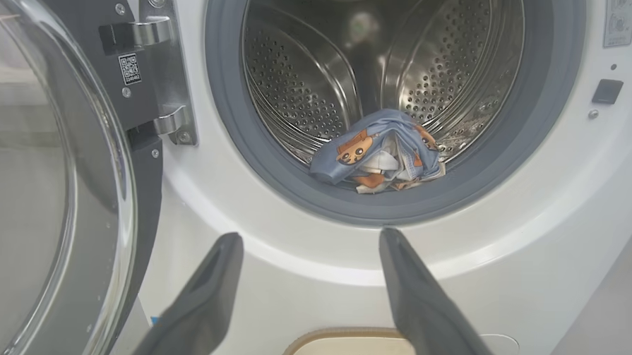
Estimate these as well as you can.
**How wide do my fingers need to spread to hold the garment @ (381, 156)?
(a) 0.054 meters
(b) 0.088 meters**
b

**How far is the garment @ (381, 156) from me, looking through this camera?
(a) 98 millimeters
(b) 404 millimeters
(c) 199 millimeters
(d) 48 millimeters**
b

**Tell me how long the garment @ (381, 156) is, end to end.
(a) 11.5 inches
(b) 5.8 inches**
b

